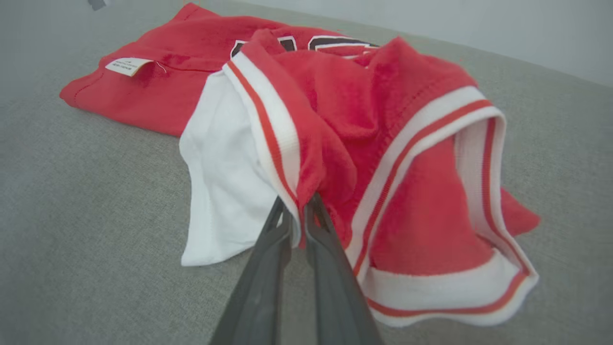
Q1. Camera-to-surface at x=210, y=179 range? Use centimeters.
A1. 13.5cm

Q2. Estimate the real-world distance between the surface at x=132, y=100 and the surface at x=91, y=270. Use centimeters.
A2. 13.8cm

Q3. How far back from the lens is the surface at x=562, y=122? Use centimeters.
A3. 18.7cm

